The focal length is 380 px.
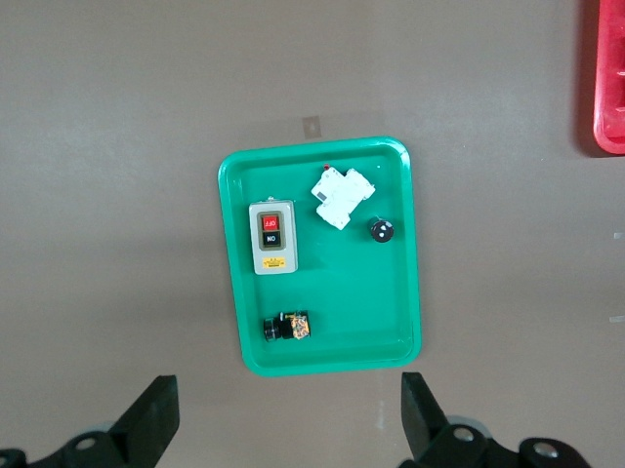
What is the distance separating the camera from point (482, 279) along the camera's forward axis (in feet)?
1.836

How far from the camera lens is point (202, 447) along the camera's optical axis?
0.620m

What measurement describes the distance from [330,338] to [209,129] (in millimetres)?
358

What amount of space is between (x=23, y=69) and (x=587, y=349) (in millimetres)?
924

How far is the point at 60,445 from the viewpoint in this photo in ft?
2.060

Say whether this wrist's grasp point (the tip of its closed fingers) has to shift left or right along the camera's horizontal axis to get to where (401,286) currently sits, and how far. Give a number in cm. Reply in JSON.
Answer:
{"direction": "right", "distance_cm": 13.7}

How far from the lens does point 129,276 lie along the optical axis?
0.577m

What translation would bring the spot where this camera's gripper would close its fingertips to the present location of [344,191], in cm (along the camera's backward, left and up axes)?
(-34.7, -4.9, 12.5)

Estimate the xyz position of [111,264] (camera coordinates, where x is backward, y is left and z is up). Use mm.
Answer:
(-575, 311, -41)

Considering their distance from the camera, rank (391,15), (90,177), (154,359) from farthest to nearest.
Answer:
(154,359)
(90,177)
(391,15)

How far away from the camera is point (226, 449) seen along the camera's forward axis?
62.0 centimetres

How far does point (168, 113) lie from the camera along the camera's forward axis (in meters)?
0.535

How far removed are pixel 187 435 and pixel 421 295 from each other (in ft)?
1.448

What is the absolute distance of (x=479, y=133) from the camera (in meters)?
0.526

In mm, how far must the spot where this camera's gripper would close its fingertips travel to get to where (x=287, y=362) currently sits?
430

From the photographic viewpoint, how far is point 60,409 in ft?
2.025

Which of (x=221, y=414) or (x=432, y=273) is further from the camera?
(x=221, y=414)

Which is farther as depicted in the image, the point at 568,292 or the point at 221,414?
the point at 221,414

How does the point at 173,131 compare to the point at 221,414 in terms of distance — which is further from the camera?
the point at 221,414

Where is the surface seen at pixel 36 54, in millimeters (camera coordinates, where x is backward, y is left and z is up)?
(-528, 392, 259)

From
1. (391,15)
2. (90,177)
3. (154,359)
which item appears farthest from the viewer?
(154,359)

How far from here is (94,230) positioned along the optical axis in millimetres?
567

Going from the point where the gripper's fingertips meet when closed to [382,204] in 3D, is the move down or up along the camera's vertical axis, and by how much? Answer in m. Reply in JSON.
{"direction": "up", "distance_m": 0.111}

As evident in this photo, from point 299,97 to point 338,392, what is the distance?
0.450 metres

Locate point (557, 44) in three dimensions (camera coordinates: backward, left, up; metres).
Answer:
(-0.505, -0.325, 0.261)

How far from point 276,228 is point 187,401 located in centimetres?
33.4

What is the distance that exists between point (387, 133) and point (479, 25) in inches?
7.26
